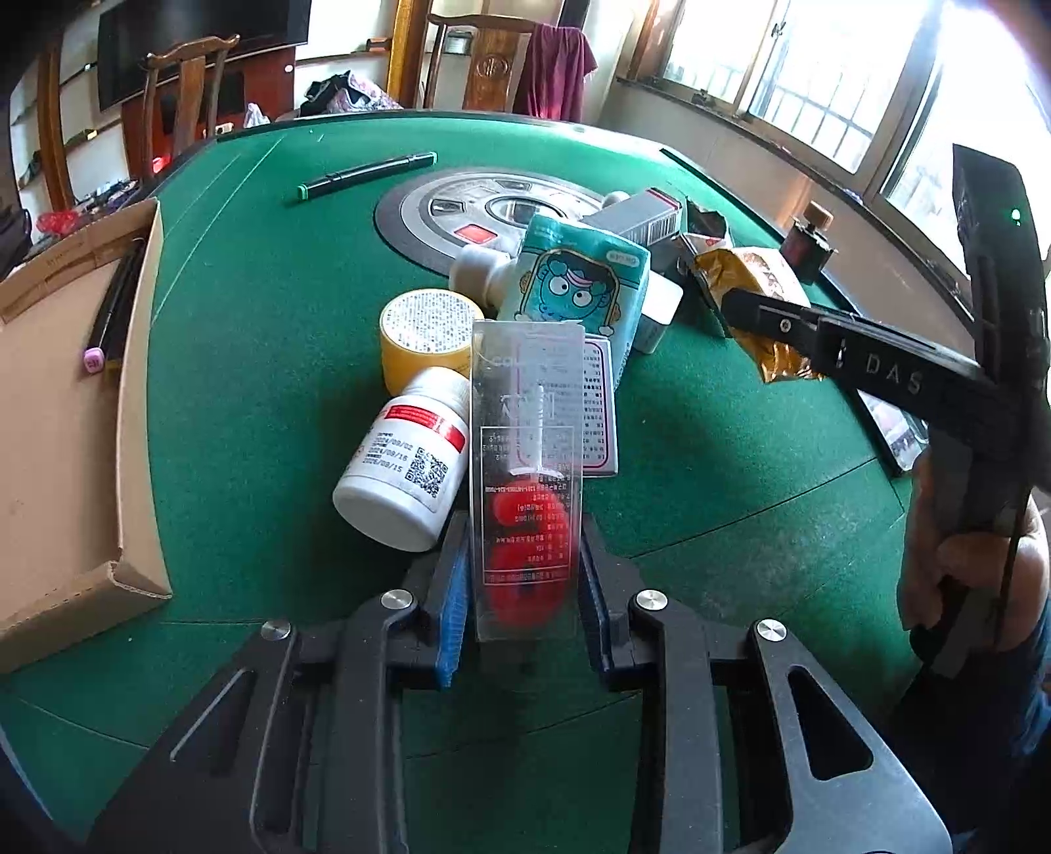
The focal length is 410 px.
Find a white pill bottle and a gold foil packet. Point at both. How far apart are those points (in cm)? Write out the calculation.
White pill bottle: at (395, 491), depth ≈ 10.4 cm
Gold foil packet: at (760, 271), depth ≈ 15.7 cm
Offset in the image plane ≈ 17.3 cm
Depth offset = 15.7 − 10.4 = 5.3 cm
Distance = √(offset in the image plane² + depth offset²) = √(17.3² + 5.3²) = 18.1 cm
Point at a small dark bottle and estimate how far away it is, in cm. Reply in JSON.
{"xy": [805, 247], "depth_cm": 33.6}
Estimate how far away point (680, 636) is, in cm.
6.6
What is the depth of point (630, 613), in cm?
7.6
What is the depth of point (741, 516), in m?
0.161
